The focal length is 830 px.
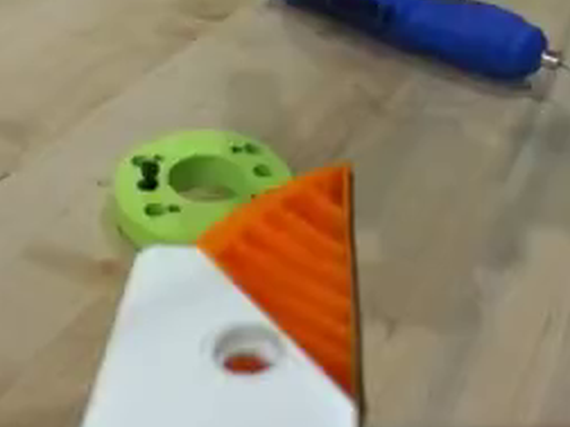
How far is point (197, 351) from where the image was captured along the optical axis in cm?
10.7

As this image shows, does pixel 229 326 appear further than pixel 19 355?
No

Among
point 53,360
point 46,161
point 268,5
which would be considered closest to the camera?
point 53,360

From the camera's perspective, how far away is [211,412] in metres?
0.10

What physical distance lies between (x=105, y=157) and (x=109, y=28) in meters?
0.14

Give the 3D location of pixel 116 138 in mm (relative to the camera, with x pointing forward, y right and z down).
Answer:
(465, -93, -42)

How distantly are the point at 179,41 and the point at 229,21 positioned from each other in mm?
46

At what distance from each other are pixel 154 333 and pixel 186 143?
331 mm

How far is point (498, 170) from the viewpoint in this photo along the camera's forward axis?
47.2 centimetres

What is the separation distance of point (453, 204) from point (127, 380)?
36.0cm

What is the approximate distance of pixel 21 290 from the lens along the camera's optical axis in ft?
1.24

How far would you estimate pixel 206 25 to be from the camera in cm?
57.2

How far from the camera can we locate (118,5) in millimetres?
583

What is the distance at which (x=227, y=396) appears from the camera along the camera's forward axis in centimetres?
10.0

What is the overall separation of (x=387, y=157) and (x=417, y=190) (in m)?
0.03

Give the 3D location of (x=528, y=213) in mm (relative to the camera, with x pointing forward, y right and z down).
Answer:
(446, 133, 0)

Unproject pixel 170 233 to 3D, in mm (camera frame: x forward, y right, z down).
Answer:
(384, -51, 9)

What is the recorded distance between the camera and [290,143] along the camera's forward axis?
477 mm

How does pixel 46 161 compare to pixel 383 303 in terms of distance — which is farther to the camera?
pixel 46 161

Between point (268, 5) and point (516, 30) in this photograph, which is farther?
point (268, 5)

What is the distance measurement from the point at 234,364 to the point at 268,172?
318 mm

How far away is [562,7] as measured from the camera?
0.65 meters

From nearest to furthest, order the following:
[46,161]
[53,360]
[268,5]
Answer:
[53,360] < [46,161] < [268,5]
